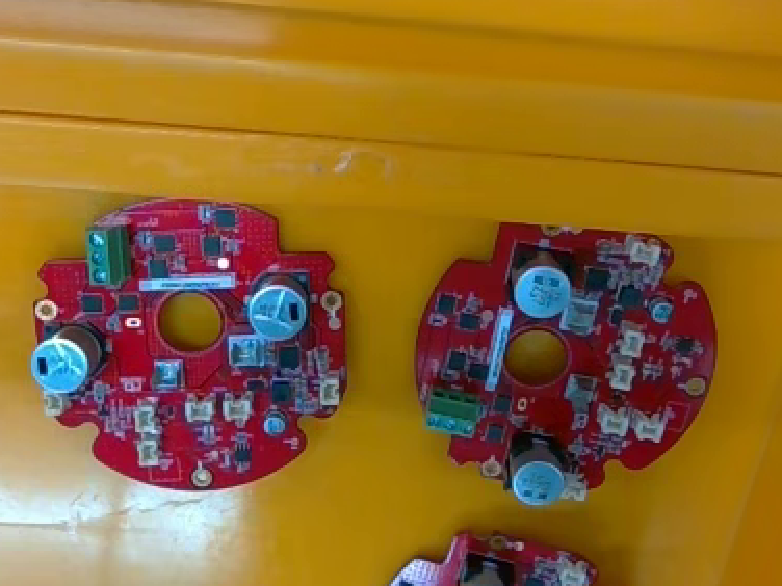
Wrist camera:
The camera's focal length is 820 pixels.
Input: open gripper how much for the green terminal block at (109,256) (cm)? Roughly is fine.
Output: 1 cm
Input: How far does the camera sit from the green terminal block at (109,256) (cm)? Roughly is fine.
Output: 23 cm
